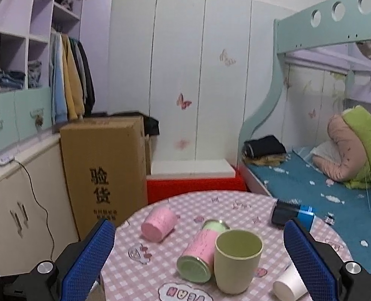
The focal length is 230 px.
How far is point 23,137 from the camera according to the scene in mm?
938

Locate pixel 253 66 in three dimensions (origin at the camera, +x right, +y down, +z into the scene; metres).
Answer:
(0.577, -0.728, 1.820)

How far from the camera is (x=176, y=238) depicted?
1.689 feet

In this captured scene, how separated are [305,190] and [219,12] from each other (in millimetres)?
1545

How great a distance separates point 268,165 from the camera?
1.75 m

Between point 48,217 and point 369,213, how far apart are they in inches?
69.94

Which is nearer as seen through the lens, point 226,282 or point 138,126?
point 226,282

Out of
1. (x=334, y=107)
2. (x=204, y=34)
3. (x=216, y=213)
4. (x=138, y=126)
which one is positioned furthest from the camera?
(x=334, y=107)

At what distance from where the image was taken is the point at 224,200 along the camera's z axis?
69.4 centimetres

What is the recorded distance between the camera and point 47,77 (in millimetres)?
1161

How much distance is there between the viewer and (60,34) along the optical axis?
116.5cm

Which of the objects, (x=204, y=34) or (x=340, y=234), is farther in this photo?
(x=204, y=34)

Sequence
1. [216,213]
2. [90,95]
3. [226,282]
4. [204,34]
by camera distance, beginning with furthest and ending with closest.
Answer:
[204,34]
[90,95]
[216,213]
[226,282]

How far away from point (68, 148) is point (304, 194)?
1427mm

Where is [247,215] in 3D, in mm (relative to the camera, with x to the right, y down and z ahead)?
(172, 181, 608)

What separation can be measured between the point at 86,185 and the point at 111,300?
1.00 meters

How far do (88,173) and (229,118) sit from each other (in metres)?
1.25

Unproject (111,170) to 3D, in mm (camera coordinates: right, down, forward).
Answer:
(-407, 109, 1211)

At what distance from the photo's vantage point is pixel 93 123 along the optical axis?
4.137ft

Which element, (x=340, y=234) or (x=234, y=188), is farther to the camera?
(x=234, y=188)

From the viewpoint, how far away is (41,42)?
105.1 cm

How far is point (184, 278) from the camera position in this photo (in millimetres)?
391

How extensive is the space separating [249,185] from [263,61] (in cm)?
107.0
